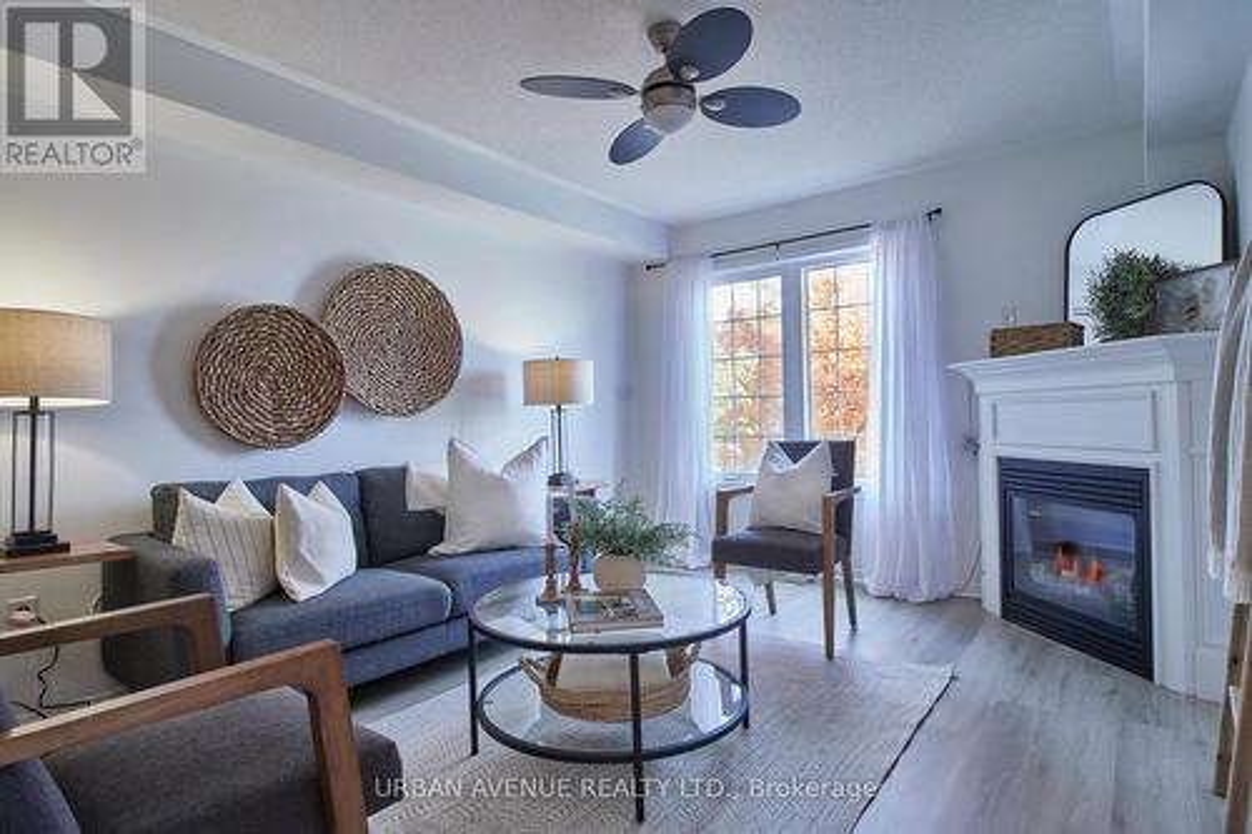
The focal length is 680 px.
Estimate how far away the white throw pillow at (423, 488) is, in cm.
322.5
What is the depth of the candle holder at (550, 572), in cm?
226.4
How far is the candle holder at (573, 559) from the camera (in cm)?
230.5
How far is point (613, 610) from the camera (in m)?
2.033
